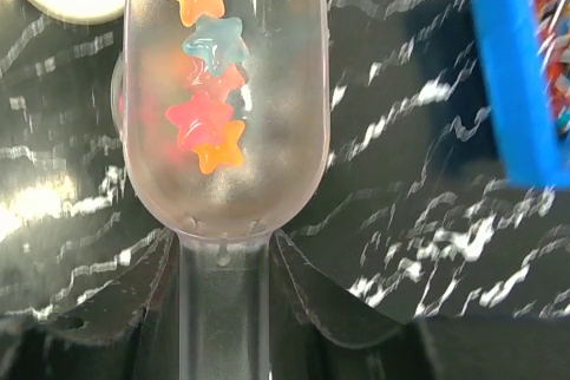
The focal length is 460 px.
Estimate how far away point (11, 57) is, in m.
0.27
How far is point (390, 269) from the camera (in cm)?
35.1
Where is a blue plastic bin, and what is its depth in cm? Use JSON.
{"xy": [537, 159], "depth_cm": 31.6}
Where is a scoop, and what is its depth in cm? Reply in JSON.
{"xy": [224, 91], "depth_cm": 11.8}
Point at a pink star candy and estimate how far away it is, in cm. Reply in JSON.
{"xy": [201, 118], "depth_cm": 11.8}
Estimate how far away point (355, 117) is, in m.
0.33
